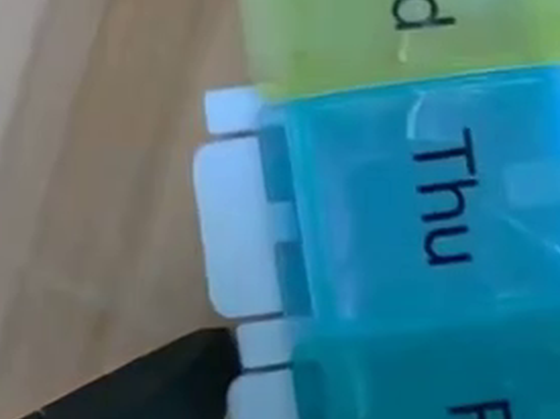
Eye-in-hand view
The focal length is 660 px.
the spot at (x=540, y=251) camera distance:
7.3 cm
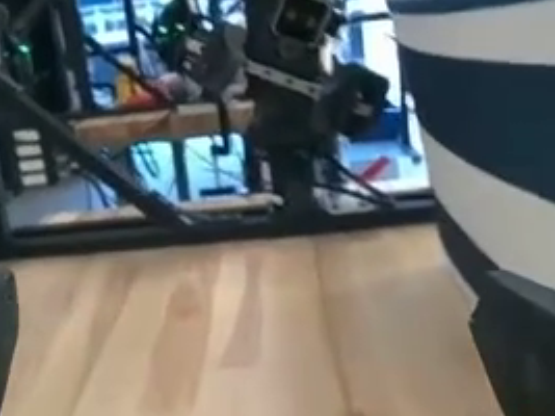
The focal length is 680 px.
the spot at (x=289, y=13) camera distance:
59.4 cm
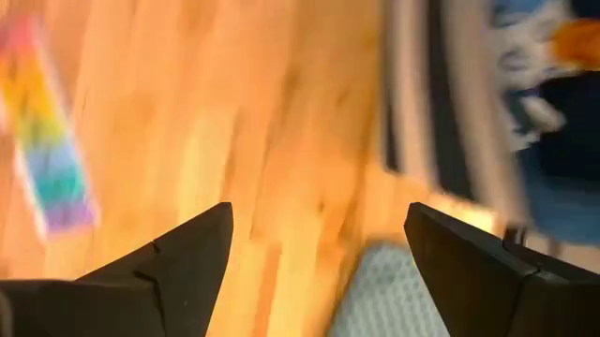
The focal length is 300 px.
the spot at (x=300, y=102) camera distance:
38.3 cm
